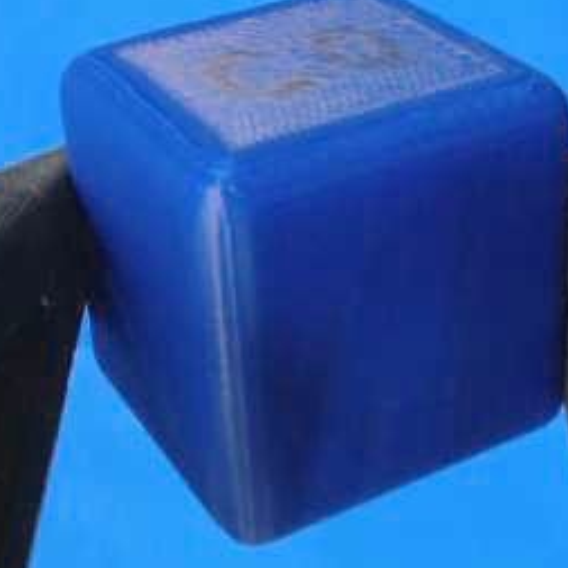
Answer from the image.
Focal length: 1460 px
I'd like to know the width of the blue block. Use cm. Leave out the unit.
4.8
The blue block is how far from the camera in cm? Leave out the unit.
11.8
